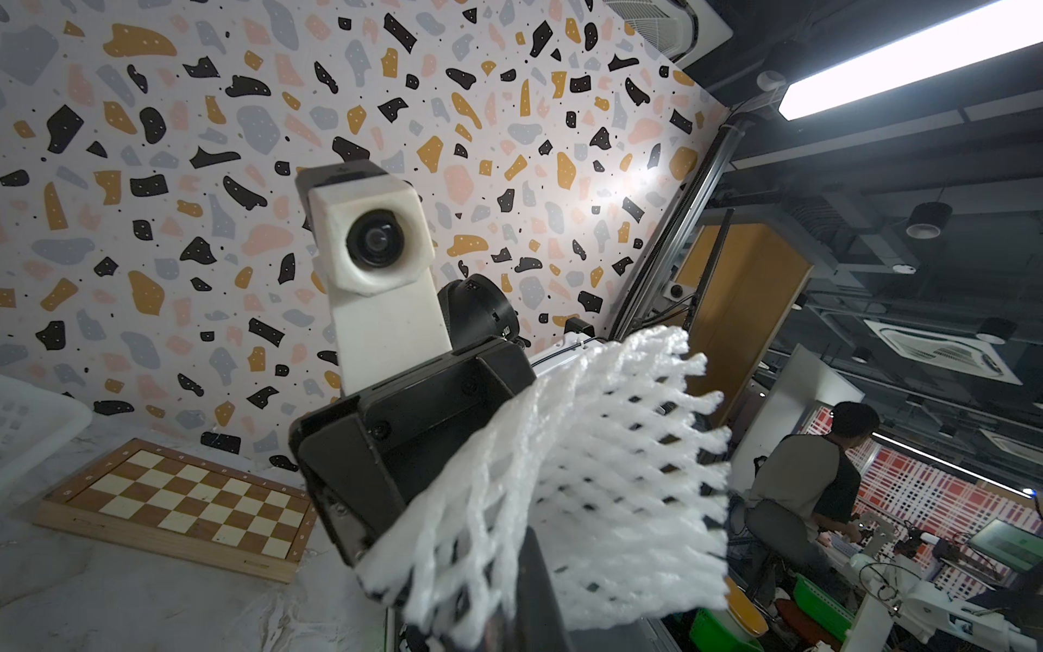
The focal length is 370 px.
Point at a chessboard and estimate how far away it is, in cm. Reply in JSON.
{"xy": [154, 499], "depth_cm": 40.0}
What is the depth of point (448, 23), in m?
0.592
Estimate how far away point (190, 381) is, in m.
0.573
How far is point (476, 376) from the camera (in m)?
0.155
